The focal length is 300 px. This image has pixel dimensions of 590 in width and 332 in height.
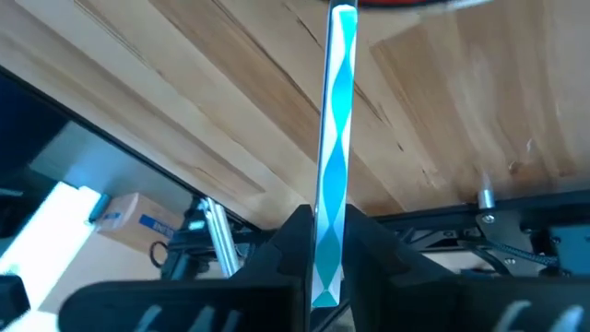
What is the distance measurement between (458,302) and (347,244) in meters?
0.05

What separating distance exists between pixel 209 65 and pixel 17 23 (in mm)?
145

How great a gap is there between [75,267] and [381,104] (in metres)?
3.96

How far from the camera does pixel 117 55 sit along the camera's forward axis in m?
0.22

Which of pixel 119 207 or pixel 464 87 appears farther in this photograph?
pixel 119 207

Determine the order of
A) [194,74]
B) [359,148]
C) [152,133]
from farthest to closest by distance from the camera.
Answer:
[152,133] → [359,148] → [194,74]

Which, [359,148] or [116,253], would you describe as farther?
[116,253]

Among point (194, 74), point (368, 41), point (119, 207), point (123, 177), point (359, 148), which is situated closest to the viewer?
point (368, 41)

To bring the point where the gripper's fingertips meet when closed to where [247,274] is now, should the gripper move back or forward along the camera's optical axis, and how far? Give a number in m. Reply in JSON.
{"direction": "back", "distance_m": 0.050}

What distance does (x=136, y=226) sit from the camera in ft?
10.21

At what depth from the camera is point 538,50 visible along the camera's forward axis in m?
0.16

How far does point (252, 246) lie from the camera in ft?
1.54

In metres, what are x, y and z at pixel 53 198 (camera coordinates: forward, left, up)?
(3.323, 2.776, -0.366)

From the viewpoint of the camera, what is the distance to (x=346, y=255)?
8.7 centimetres

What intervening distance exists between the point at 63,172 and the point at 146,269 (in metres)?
1.36

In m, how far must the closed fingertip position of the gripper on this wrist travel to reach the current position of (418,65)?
0.12

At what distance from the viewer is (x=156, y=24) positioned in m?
0.20

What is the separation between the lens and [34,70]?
10.18 inches

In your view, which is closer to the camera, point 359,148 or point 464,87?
point 464,87

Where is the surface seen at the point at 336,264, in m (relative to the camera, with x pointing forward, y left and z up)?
(0.081, -0.010, -0.027)

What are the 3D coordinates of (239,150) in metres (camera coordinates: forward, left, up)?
(0.297, 0.061, 0.015)

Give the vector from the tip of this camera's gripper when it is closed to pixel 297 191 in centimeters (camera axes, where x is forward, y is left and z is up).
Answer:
(23.4, 1.5, -1.0)

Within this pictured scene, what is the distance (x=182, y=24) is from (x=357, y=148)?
161mm

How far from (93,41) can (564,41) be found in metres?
0.30

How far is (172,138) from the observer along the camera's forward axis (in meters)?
0.30

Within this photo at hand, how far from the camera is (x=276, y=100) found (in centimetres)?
23.0

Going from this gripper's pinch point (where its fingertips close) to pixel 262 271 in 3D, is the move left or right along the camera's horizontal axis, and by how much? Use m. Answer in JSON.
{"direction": "left", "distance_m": 0.018}
